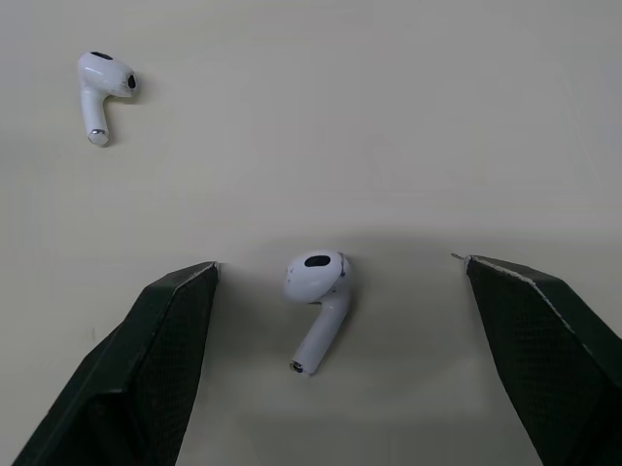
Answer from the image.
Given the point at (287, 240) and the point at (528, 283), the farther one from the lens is the point at (287, 240).
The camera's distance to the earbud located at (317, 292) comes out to 9.1 centimetres.
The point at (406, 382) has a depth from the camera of 9.2 centimetres.
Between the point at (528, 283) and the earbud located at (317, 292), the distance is 4.5 centimetres.
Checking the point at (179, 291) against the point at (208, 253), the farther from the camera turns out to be the point at (208, 253).
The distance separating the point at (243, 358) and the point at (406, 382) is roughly 4.0 centimetres.
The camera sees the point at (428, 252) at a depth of 10.2 centimetres.
